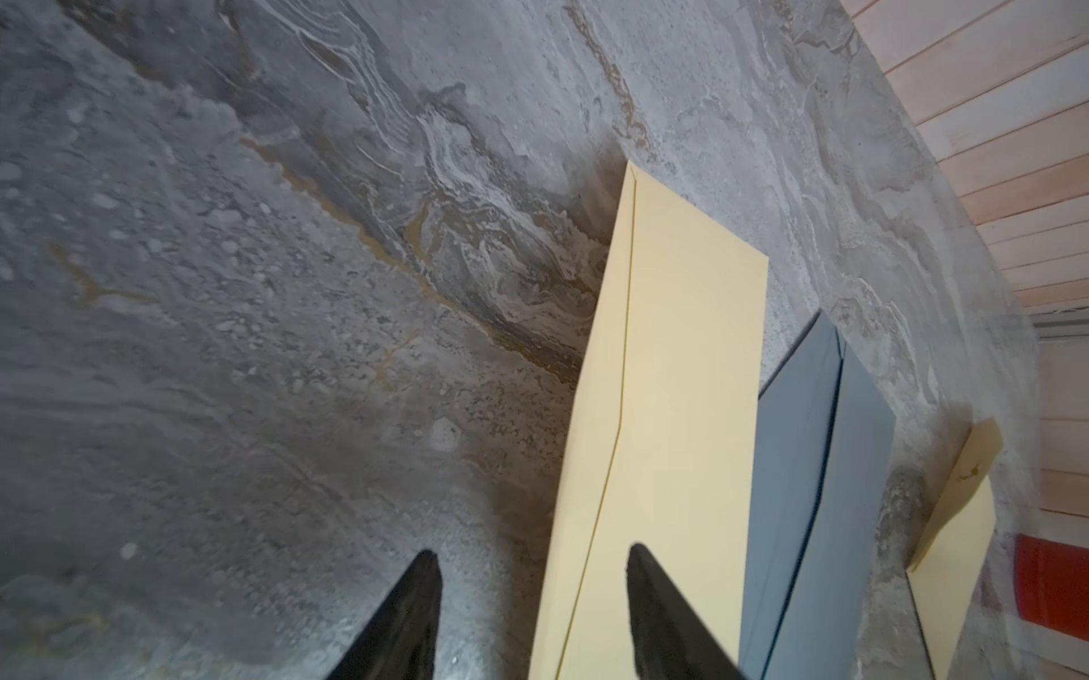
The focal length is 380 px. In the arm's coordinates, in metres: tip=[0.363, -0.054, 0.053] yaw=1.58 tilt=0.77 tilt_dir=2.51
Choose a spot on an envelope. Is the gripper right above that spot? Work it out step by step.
Envelope: at (665, 411)
Going straight down, the gripper lands at: (479, 521)
Error right in the image ≈ 0.086 m
Error up in the image ≈ 0.032 m
Image right, in the arm's axes = (cos(yaw), sin(yaw)) = (cos(1.58), sin(1.58)) = (-0.009, 1.000)
Image up, in the arm's axes = (-sin(yaw), cos(yaw)) = (-1.000, -0.009)
Move = error right * image right + error up * image up = 0.086 * (-0.009, 1.000) + 0.032 * (-1.000, -0.009) = (-0.033, 0.086) m
Target = tip + move = (0.363, -0.054) + (-0.033, 0.086) = (0.330, 0.032) m
Distance to move = sqrt((-0.033)^2 + 0.086^2) = 0.092 m
Lined up (within 0.02 m)? 0.092 >= 0.02, so no
